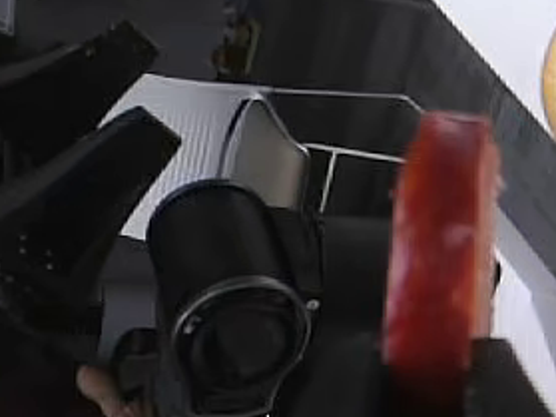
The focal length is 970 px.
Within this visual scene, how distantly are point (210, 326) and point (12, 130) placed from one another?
116 mm

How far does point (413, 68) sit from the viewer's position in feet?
7.935

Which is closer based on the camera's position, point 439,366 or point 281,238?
point 439,366

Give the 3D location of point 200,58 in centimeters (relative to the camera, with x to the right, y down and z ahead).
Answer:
(-28.8, -55.9, 368.9)

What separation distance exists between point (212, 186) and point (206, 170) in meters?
1.791

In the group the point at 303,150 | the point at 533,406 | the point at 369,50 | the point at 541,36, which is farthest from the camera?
the point at 369,50

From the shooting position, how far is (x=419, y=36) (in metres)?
2.409

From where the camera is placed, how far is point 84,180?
0.362 metres

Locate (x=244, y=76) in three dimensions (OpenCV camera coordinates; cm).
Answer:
(-12.9, -50.2, 374.2)

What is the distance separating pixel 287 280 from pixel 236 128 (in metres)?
1.858

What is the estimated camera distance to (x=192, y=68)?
3704mm

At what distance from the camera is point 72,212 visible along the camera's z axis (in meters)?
0.366

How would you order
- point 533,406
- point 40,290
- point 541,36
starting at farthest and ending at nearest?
point 541,36, point 40,290, point 533,406

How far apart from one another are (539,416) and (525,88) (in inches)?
17.09

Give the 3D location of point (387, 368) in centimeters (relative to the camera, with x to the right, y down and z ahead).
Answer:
(1.2, 1.8, 11.0)

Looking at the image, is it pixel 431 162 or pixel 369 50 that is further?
pixel 369 50

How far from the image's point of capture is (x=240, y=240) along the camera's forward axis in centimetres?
45.7

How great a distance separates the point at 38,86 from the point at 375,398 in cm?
34.4

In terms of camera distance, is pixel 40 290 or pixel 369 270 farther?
pixel 369 270

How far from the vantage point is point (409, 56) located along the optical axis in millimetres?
2459

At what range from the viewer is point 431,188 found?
0.360 ft

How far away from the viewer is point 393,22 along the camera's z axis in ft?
8.500

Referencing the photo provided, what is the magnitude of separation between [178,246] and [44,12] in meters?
3.229
